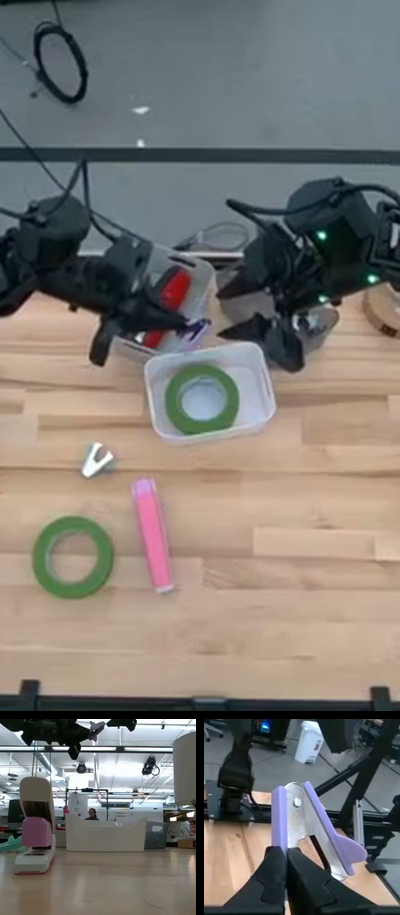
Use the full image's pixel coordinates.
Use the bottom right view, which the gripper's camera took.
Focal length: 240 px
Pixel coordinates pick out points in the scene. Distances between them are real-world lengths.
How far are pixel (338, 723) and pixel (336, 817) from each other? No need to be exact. roughly 678 mm
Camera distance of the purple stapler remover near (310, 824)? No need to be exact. 126 mm, roughly.
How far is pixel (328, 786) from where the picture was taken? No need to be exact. Close to 683 mm.
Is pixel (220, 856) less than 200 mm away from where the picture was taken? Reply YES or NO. NO.
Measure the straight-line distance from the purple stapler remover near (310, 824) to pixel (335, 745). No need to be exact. roughly 47 mm
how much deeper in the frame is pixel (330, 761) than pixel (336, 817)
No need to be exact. 3525 mm behind.
